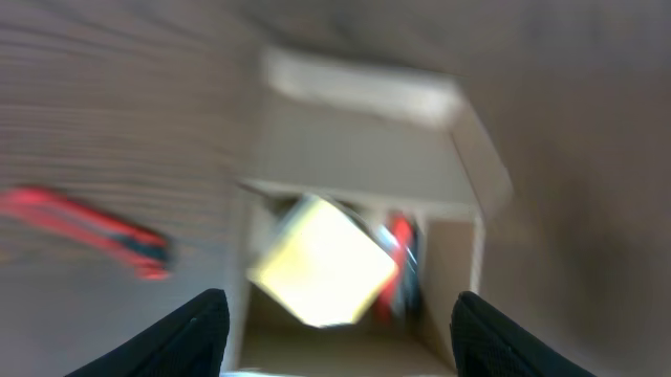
the red box cutter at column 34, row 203 L/R of the fingertips = Left.
